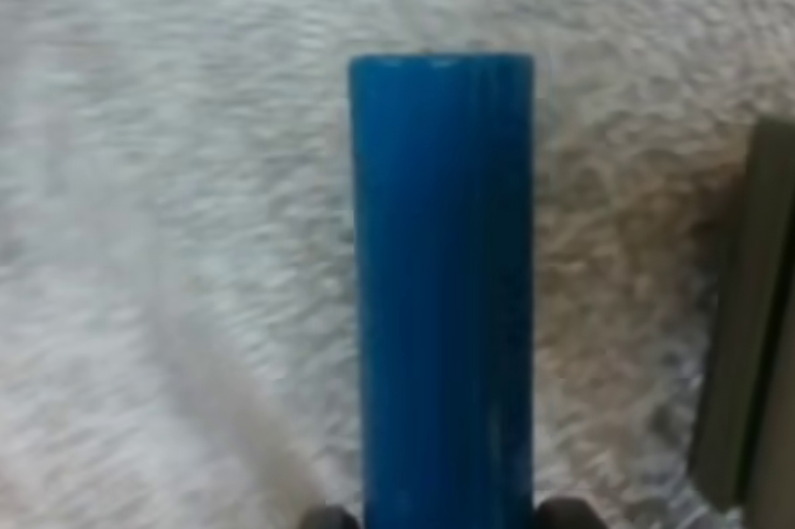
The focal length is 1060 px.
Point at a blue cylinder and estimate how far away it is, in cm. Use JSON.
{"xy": [443, 326], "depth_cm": 8.6}
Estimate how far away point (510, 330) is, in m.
0.088
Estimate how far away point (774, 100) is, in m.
0.124
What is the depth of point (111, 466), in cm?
14.4
